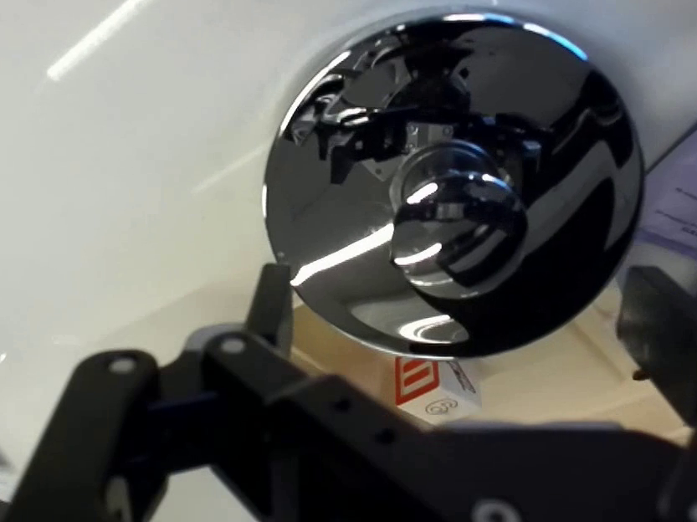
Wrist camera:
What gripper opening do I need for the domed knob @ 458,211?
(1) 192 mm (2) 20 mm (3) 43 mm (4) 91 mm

3

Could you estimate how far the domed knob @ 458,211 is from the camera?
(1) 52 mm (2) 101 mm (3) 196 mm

3

